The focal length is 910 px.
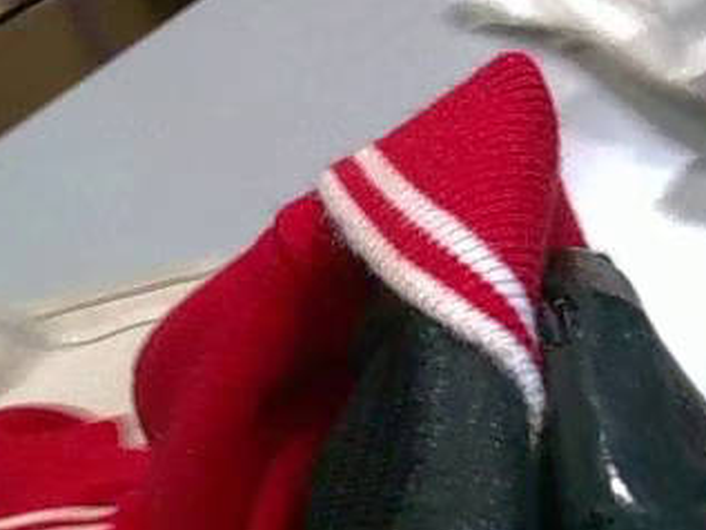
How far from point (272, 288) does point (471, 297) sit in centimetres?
2.7

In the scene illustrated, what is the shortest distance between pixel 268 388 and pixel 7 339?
0.382 meters

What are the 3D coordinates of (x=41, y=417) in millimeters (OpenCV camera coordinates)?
(-114, 56, 348)

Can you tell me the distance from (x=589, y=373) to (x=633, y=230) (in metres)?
0.358

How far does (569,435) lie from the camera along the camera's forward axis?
2.38 inches

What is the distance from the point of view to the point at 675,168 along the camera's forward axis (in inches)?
16.77

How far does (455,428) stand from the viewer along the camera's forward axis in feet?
0.201

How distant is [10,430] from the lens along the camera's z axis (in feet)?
1.106

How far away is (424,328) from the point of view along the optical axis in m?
0.068

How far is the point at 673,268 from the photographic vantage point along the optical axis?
0.379m

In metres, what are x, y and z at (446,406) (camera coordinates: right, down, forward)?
(0.006, 0.010, 0.062)

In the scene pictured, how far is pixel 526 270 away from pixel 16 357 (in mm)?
405

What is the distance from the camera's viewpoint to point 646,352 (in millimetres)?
67

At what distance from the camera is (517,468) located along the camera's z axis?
0.060 m

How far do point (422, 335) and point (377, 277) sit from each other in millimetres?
11

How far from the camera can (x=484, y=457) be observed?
0.060 meters

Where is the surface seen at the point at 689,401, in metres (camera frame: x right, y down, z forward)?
(0.025, 0.010, 0.066)
